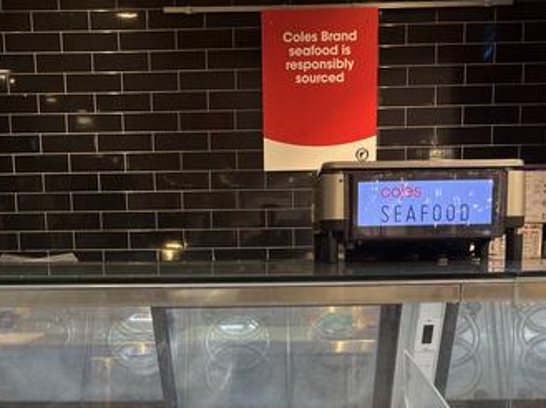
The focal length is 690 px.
[INFO] nearer to lens (the red hanging sign / the scale display screen @ (x=425, y=204)): the scale display screen
[INFO] the red hanging sign real width: 0.4 metres
[INFO] length estimate for the scale display screen @ (x=425, y=204): 0.3 metres
